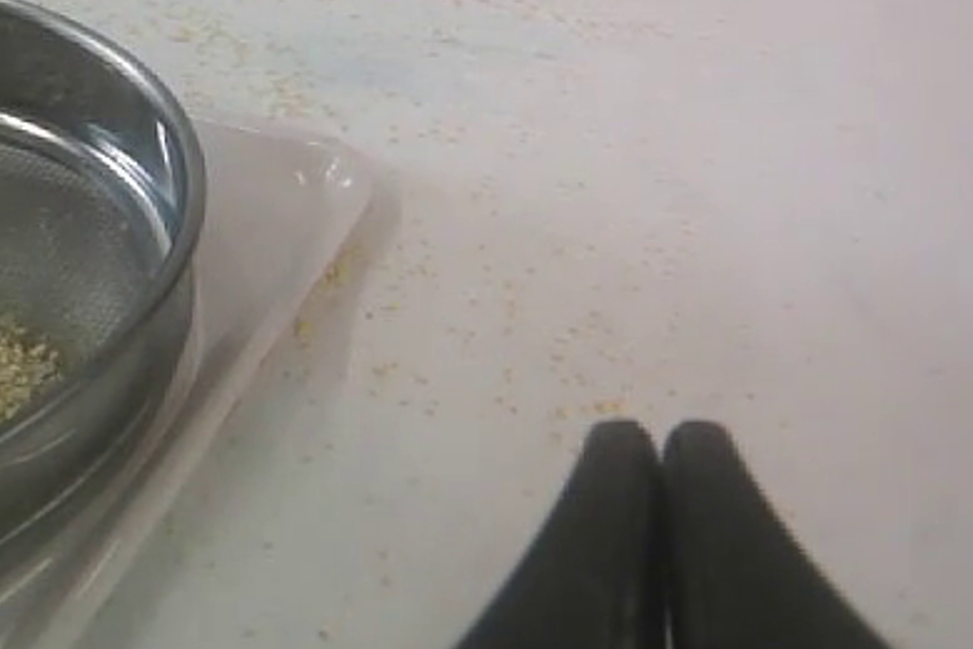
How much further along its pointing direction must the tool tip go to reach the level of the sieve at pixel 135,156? About 251 mm.
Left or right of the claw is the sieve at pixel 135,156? Left.
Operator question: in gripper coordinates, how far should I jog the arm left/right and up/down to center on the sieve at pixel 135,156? Left: 148 mm, then down: 45 mm.
